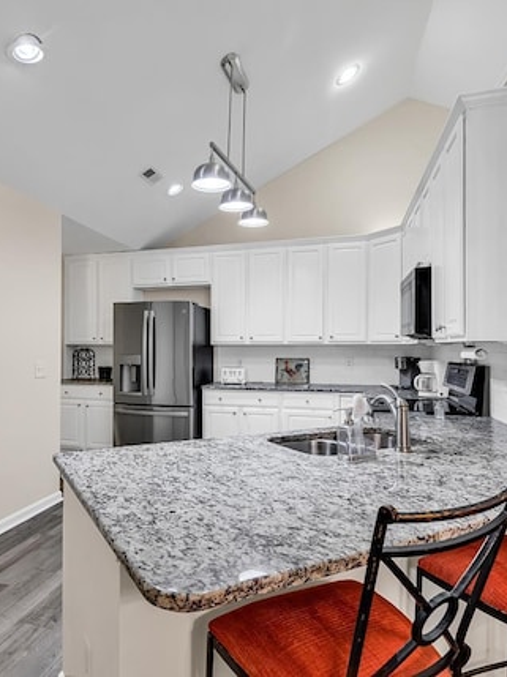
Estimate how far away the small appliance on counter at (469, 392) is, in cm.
293.4
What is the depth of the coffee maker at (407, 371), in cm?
472.3
